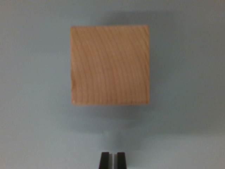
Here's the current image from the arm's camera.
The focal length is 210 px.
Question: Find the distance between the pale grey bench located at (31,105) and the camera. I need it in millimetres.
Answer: Roughly 163 millimetres.

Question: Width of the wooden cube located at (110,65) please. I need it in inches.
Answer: 1.7 inches, roughly.

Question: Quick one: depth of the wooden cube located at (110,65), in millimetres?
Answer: It's about 120 millimetres away.

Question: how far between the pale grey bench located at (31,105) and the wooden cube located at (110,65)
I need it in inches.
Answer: About 3.1 inches, straight-line.

